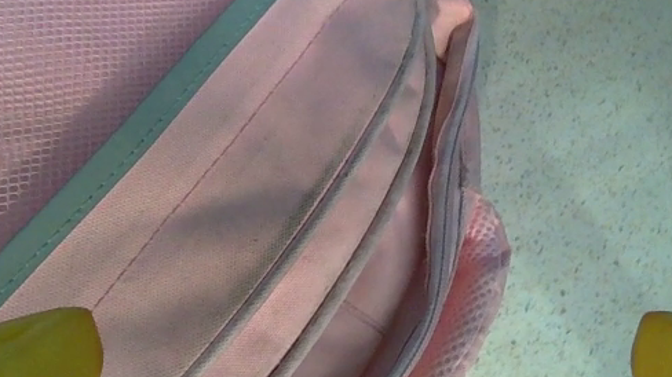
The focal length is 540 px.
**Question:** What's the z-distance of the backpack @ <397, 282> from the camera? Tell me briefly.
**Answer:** It's about 7.9 in away.

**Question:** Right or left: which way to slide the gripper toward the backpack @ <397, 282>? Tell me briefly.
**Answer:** Easy: right.

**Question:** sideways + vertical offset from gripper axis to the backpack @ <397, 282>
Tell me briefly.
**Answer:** Move the gripper 0.5 in right and 2.6 in down.

